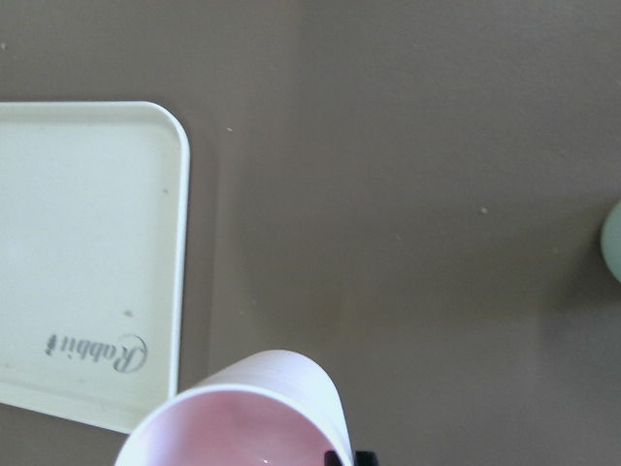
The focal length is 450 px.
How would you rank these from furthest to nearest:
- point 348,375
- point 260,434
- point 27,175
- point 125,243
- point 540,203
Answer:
point 27,175, point 125,243, point 348,375, point 540,203, point 260,434

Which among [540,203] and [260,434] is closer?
[260,434]

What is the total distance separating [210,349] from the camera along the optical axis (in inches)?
11.77

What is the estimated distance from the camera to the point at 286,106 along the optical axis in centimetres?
28.4

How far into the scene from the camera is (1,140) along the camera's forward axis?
1.143 ft

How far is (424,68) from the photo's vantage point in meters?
0.260

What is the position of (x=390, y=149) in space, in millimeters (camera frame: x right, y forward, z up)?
(47, 266, 49)

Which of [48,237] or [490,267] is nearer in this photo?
[490,267]

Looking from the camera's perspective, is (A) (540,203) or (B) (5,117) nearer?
(A) (540,203)

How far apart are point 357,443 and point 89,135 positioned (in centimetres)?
27.8

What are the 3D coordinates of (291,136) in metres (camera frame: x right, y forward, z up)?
(-0.013, 0.283, 0.060)

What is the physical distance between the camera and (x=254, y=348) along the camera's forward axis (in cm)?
29.0

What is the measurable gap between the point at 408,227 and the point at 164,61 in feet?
0.659

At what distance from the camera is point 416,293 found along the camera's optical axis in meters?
0.262

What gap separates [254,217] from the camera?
0.951 ft

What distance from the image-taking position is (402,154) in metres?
0.264

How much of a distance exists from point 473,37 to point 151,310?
26.6cm

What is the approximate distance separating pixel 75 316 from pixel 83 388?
0.053 metres

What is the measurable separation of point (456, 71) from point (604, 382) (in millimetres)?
186

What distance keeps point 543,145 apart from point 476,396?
0.472 ft

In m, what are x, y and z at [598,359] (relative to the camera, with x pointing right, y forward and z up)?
(0.151, 0.236, -0.068)

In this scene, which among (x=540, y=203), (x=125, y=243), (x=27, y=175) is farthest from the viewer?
(x=27, y=175)

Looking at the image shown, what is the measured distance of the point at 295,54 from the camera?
0.926 feet
